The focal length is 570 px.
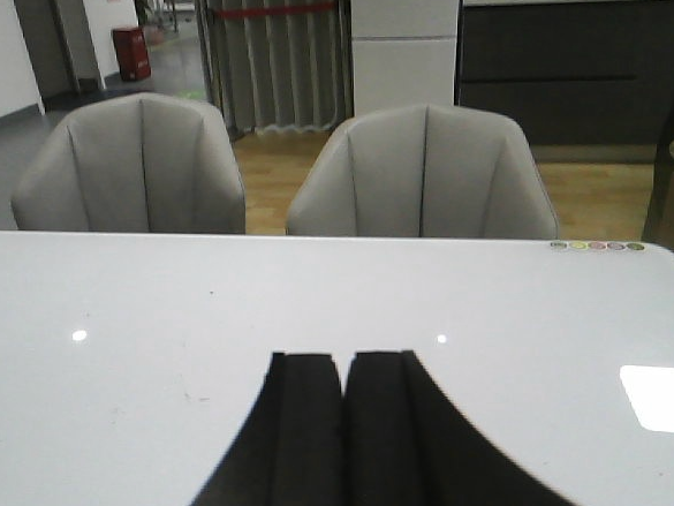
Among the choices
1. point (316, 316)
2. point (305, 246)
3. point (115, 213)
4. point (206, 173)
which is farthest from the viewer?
point (115, 213)

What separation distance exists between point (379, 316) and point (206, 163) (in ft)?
2.017

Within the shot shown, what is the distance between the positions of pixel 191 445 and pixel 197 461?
24 mm

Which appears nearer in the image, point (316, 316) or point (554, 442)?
point (554, 442)

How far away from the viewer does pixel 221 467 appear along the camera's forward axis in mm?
81

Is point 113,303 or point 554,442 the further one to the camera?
point 113,303

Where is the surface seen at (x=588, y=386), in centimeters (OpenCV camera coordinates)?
(27.0, 14.3, 61.8)

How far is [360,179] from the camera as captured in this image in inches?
42.51

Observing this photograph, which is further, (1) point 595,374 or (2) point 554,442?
(1) point 595,374

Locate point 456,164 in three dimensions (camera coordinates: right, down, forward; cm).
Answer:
(22.1, -16.4, 104.6)

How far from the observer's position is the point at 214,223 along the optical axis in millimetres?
1193

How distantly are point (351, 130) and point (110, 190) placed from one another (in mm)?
571

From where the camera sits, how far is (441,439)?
0.086m

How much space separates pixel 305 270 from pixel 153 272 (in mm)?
235

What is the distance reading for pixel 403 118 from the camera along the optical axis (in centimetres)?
107.8

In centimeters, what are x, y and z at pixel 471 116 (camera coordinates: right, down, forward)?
(25.0, -25.2, 105.0)

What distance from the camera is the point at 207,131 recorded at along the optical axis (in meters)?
1.206

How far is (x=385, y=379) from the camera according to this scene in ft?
0.345

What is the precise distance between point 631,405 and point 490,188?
1.655 feet

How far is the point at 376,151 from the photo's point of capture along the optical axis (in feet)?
3.529

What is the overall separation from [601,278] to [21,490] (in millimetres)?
743

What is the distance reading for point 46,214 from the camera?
1.197 m

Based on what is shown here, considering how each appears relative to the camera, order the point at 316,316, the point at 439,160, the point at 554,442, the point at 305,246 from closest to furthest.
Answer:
1. the point at 554,442
2. the point at 316,316
3. the point at 305,246
4. the point at 439,160
